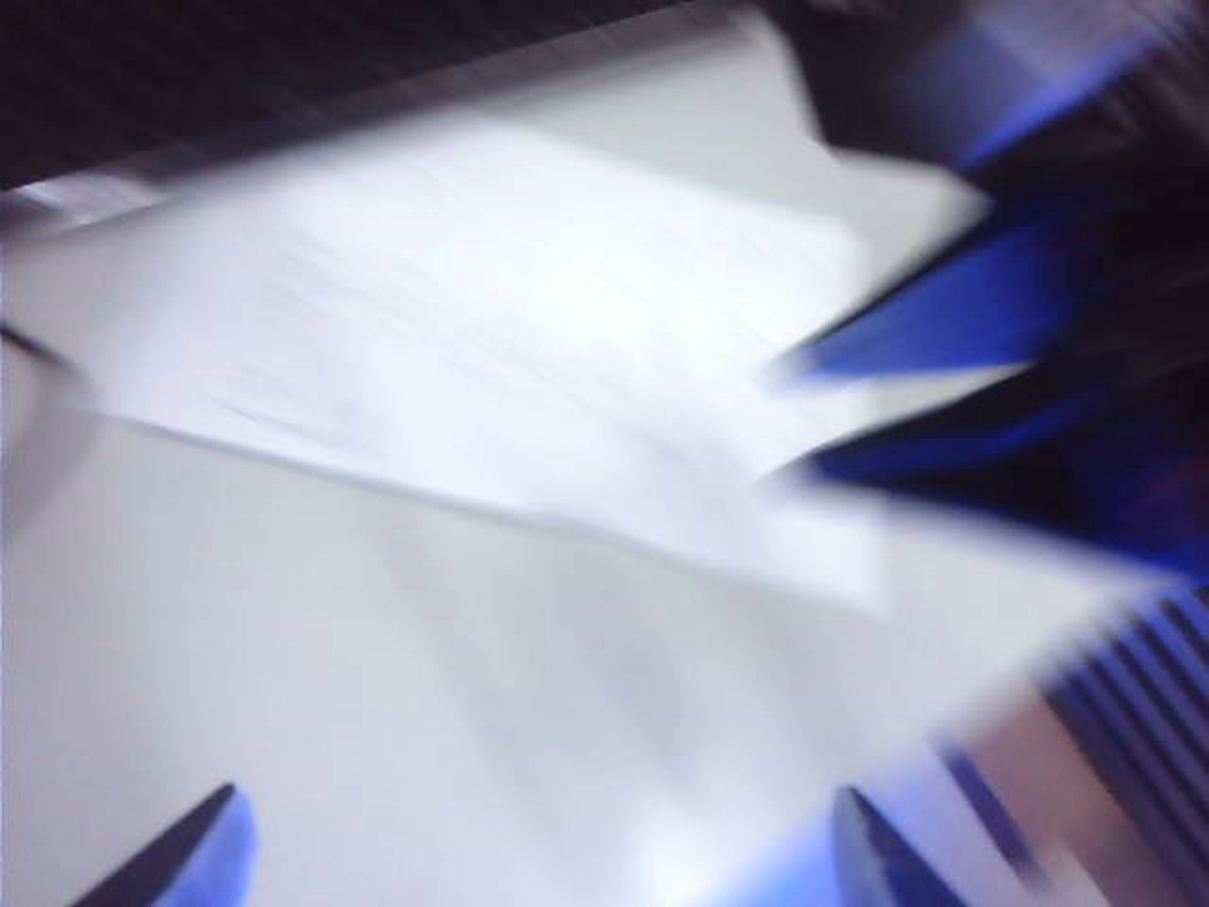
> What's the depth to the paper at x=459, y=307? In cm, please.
Around 36 cm.
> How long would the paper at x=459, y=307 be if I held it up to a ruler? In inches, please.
Around 12 in.
